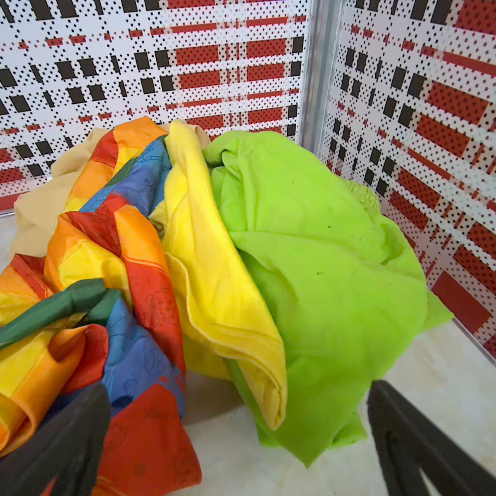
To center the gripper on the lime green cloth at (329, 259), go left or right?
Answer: Right.
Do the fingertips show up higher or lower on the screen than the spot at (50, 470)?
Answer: Higher.
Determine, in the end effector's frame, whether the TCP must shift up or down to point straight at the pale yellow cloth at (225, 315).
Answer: Down.
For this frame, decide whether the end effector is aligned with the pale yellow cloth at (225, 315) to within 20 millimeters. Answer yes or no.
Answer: No.
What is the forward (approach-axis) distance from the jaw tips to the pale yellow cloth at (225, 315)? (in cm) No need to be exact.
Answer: About 11 centimeters.
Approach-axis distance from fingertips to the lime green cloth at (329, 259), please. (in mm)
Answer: About 108 millimeters.
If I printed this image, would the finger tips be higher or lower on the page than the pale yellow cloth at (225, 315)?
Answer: Lower.
